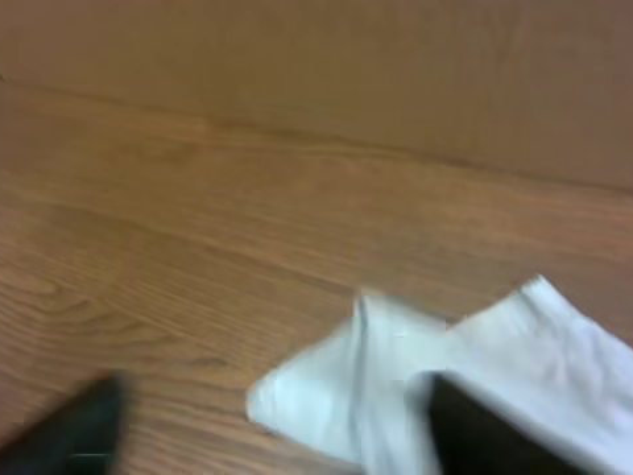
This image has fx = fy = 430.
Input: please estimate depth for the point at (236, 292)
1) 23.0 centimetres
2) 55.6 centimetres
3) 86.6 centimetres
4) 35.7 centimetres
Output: 4
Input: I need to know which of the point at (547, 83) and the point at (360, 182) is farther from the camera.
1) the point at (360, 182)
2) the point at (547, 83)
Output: 1
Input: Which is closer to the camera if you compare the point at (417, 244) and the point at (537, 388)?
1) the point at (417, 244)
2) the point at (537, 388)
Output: 2
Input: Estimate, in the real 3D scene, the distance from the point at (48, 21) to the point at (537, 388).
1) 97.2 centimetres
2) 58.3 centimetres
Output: 2
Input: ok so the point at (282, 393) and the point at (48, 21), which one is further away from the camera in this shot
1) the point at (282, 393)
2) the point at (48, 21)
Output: 2
